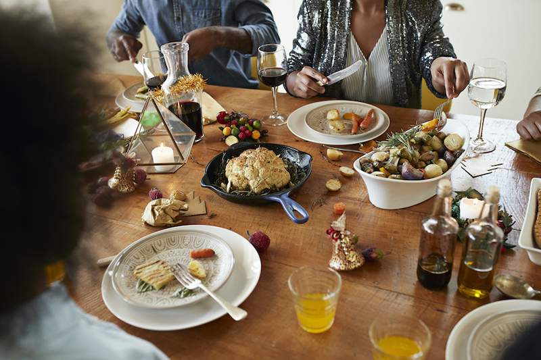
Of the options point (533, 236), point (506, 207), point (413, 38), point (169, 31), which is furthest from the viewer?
point (169, 31)

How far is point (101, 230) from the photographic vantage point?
2.81 ft

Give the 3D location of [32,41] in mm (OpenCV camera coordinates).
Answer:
(-272, -158, 533)

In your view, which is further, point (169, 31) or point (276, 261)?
point (169, 31)

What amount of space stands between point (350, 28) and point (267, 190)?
1.11m

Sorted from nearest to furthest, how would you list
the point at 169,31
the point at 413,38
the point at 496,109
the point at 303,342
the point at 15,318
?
the point at 15,318 → the point at 303,342 → the point at 413,38 → the point at 169,31 → the point at 496,109

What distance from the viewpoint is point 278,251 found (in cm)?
106

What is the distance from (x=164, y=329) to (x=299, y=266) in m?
0.32

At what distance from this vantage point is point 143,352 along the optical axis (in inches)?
23.1

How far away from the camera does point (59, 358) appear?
1.74ft

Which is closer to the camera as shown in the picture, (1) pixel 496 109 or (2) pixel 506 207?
(2) pixel 506 207

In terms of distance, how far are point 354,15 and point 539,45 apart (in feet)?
5.99

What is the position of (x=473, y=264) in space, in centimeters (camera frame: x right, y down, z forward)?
(38, 16, 88)

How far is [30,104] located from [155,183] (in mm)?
885

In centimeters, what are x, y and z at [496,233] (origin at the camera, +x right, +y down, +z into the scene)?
(40, 9, 83)

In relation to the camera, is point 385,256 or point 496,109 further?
point 496,109

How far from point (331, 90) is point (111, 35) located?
1104 millimetres

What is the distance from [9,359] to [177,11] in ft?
7.23

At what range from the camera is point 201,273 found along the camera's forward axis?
962 mm

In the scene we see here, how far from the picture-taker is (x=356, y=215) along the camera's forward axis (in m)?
1.17

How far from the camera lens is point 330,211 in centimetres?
120

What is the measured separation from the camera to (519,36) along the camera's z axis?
3154 mm

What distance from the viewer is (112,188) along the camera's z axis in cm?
129
